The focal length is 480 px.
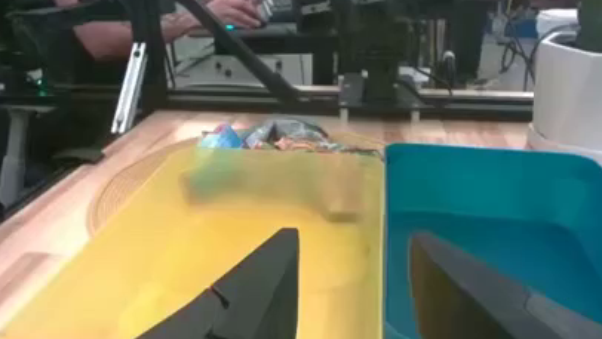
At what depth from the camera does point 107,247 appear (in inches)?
13.00

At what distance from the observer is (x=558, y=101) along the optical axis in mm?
557

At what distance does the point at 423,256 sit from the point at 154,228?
0.339 metres

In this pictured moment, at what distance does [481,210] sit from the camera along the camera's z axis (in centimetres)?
45.8

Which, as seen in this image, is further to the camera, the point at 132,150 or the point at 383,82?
the point at 383,82

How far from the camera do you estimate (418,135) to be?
2.209 feet

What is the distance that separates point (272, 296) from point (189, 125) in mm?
674

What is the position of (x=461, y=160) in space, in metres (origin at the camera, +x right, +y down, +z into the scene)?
(0.149, -0.008, 0.442)

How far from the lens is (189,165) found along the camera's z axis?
0.438 meters

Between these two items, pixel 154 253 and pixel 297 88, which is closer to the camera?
pixel 154 253

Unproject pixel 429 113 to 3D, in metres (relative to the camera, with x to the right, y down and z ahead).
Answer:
(0.200, -0.088, 0.743)

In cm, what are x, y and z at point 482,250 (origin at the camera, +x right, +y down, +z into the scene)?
(15.7, 7.0, 41.2)

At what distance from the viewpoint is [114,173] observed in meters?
0.566

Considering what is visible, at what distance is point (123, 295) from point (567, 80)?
50.8 centimetres

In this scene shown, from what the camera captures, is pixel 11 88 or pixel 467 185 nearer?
pixel 467 185

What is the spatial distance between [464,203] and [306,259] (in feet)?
0.546

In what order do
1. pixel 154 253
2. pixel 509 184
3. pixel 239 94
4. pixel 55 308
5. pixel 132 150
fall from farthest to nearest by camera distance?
pixel 239 94 > pixel 132 150 > pixel 509 184 > pixel 154 253 > pixel 55 308

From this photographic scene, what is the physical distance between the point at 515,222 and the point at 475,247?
0.065 meters

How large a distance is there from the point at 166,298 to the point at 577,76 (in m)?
0.484

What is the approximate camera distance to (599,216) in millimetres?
381

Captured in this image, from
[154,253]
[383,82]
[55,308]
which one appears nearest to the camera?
[55,308]

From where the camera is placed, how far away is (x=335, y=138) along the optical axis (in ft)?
2.153

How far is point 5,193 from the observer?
52.0cm
